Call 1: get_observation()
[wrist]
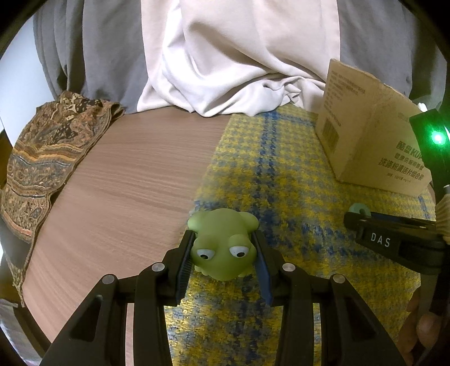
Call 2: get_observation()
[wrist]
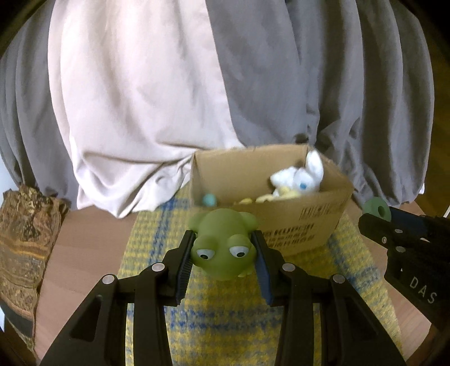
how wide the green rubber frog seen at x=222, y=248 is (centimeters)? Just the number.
3.2
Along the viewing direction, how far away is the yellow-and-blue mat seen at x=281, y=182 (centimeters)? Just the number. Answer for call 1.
20.8
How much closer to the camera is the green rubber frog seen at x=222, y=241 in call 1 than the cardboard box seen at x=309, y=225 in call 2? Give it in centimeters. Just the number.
14.0
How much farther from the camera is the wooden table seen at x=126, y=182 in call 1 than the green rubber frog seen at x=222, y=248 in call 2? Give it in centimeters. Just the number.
13.7
